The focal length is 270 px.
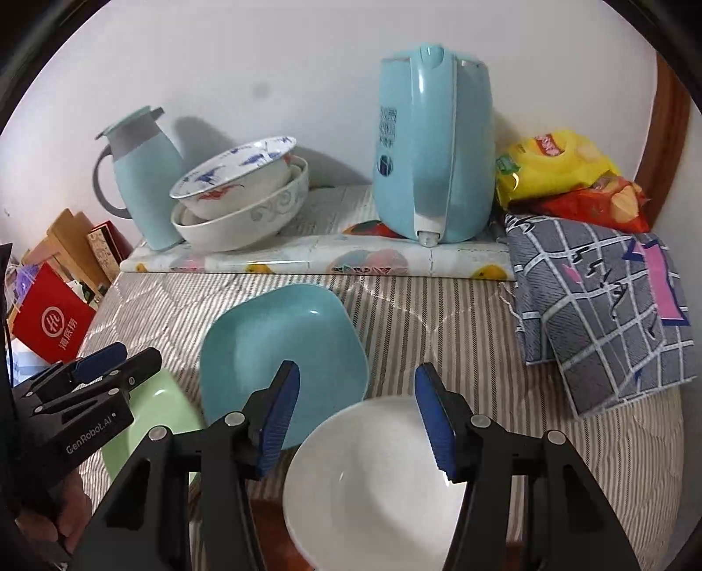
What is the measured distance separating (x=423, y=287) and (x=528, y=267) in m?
0.11

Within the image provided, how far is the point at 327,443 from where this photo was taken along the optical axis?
0.467 ft

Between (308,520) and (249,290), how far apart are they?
24.2 cm

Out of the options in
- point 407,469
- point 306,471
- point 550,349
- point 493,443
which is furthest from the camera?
point 550,349

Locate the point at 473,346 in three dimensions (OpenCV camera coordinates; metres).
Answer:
(0.102, 0.042, 0.220)

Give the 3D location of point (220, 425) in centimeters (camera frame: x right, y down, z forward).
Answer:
(-4.2, 3.9, 6.9)

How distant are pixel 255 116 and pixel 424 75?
12.08 inches

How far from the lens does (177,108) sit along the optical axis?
11.77 inches

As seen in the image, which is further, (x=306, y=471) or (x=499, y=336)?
(x=499, y=336)

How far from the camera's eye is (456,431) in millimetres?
71

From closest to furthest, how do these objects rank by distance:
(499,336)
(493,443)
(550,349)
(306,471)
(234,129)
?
(493,443) < (306,471) < (550,349) < (499,336) < (234,129)

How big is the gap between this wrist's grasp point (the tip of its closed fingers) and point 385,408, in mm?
34

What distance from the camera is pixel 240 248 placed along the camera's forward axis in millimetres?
299

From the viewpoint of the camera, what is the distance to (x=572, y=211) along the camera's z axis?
0.23m

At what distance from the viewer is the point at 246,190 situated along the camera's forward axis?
25.8cm

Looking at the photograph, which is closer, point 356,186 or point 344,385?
point 344,385

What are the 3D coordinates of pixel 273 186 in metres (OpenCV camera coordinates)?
(-0.096, -0.130, 0.282)

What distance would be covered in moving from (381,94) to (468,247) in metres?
0.18

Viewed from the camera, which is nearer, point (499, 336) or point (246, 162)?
point (499, 336)

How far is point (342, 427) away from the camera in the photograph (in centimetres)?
14.5

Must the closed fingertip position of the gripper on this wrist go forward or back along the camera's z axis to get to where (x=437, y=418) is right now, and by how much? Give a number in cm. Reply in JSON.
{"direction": "back", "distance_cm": 4.4}

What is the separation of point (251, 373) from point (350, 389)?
0.310ft

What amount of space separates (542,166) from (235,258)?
0.39m

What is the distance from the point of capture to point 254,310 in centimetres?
24.8

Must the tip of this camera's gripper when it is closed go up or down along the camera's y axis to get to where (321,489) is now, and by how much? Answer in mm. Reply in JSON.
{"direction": "down", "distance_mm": 79}

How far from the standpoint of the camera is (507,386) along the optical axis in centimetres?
19.3

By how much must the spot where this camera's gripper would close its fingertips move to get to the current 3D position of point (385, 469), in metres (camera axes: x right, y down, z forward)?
(0.018, 0.078, 0.026)
